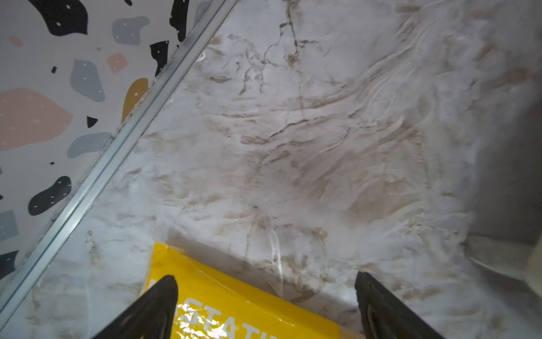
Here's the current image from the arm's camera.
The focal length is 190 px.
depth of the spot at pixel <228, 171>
about 17.6 centimetres
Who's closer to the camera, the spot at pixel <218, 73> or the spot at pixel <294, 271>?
the spot at pixel <294, 271>
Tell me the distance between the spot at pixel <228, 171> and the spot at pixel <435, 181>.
about 18.2 centimetres
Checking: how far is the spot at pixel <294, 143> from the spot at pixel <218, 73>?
about 10.0 centimetres
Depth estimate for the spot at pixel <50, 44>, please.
about 15.3 centimetres
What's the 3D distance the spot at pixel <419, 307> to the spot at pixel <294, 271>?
about 10.4 centimetres
